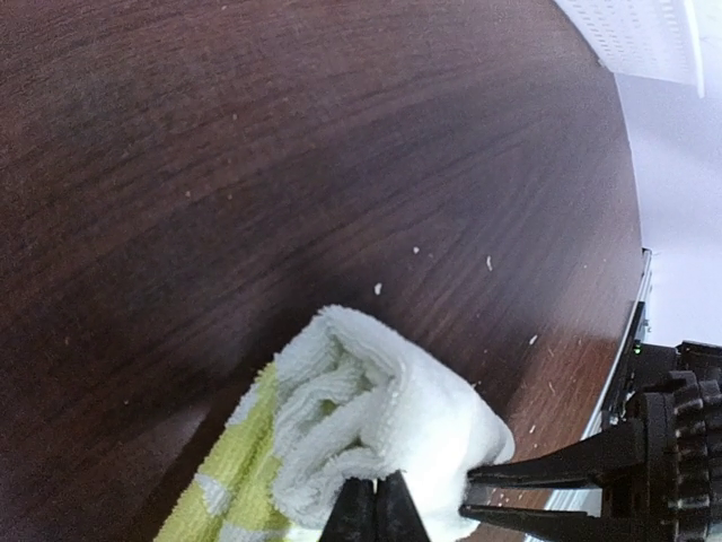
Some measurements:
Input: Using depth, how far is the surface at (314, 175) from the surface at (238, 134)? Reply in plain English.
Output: In the real scene, the surface at (314, 175) and the surface at (238, 134) are separated by 24 millimeters, point to point.
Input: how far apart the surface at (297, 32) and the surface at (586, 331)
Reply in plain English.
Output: The surface at (586, 331) lies at a distance from the surface at (297, 32) of about 288 millimeters.
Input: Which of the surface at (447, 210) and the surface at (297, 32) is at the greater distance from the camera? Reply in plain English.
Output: Comparing the surface at (447, 210) with the surface at (297, 32), the object at greater depth is the surface at (447, 210).
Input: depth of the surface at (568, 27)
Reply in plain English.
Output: The distance between the lens and the surface at (568, 27) is 243 millimeters.
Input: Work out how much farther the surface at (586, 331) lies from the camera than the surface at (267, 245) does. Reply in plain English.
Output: Compared with the surface at (267, 245), the surface at (586, 331) is farther from the lens by 177 millimeters.
